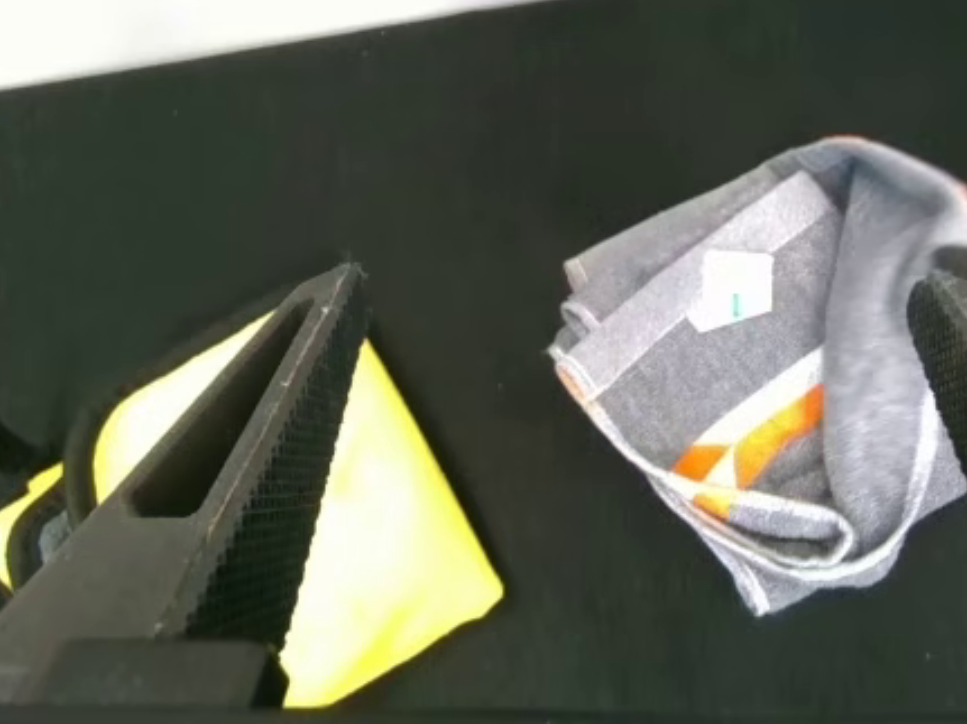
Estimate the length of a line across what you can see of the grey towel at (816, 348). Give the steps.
Actual size ≈ 19.6 cm
Endpoints: (691, 199), (946, 503)
Apparent size = sqrt((946 - 691)^2 + (503 - 199)^2) = 397 px
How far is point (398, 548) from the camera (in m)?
0.28
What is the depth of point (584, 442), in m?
0.34
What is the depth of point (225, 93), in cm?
37.3
